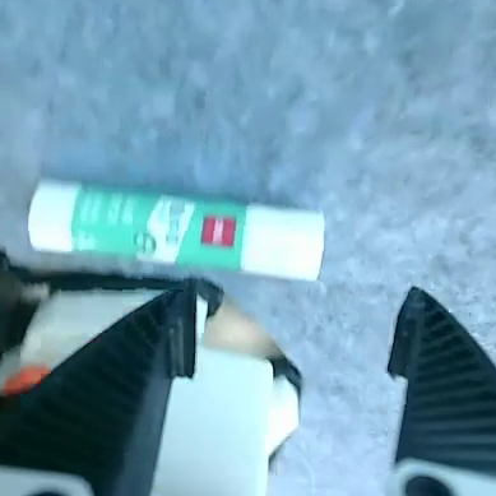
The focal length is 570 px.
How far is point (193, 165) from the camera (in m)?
0.17
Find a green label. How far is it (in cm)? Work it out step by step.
Location: (176, 232)
Endpoints: (71, 219), (243, 237)
Apparent size = sqrt((243 - 71)^2 + (237 - 219)^2) = 173 px
Real size: about 4.9 cm
Distance = focal length * real size / apparent size = 570 * 4.9 / 173 = 16.1 cm
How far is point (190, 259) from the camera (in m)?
0.16
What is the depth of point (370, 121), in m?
0.15
